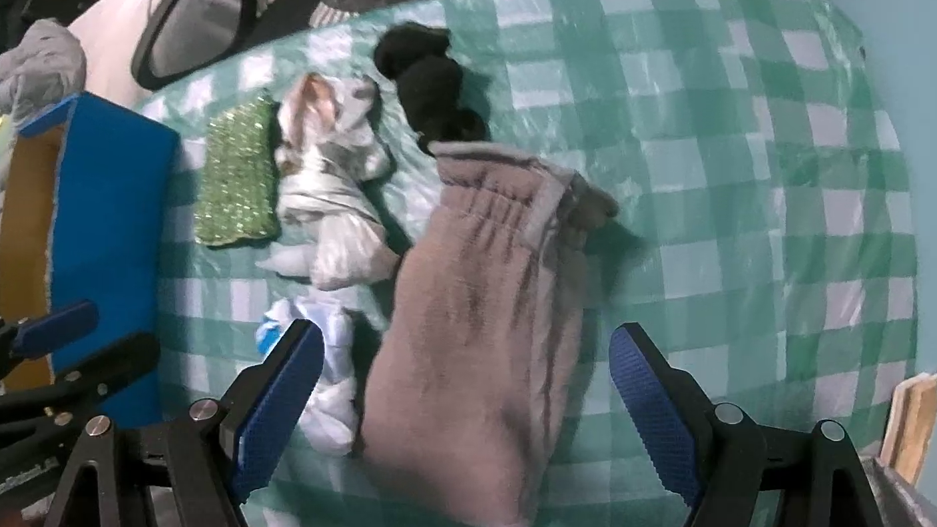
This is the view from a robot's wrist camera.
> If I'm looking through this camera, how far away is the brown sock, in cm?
18.1
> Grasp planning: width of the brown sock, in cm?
9.1
